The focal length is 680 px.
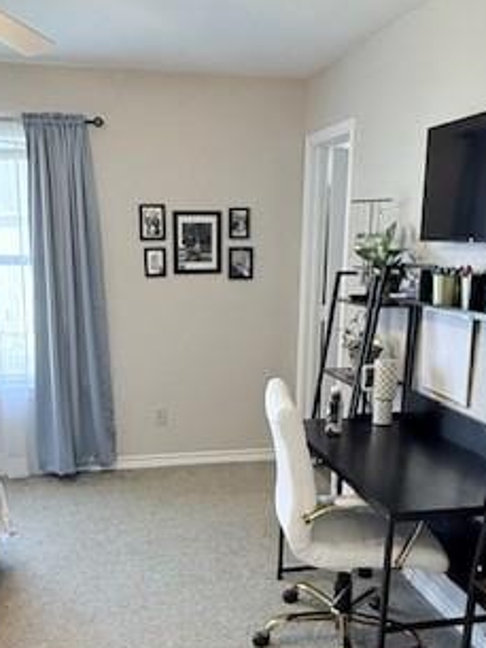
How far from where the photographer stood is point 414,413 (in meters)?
3.11

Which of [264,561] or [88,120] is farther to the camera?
[88,120]

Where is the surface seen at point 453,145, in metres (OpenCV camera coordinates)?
(0.79, -0.66, 2.72)

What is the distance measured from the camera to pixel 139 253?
441 cm

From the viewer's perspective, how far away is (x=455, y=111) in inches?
112

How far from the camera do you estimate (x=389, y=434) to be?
2.90 meters

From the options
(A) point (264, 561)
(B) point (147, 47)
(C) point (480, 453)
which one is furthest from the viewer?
(B) point (147, 47)

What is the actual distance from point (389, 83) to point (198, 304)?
182 cm

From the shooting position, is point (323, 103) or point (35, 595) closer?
point (35, 595)

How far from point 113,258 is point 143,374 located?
2.57 feet

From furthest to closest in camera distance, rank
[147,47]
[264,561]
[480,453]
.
[147,47] → [264,561] → [480,453]

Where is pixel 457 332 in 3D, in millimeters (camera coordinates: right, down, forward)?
(874, 47, 2835)

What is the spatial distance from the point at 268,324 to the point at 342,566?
2.54 meters

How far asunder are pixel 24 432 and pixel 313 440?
2.30 metres

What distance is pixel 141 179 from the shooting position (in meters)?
4.37

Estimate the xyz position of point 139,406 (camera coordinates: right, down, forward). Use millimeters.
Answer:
(-704, 569, 4511)

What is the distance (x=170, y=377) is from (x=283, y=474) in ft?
7.42

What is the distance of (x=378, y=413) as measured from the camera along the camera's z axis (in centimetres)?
303

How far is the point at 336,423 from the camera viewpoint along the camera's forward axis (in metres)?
2.95

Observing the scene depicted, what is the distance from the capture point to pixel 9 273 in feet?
13.7

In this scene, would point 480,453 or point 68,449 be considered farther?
point 68,449

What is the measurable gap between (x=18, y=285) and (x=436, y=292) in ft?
8.54

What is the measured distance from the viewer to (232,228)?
4549mm
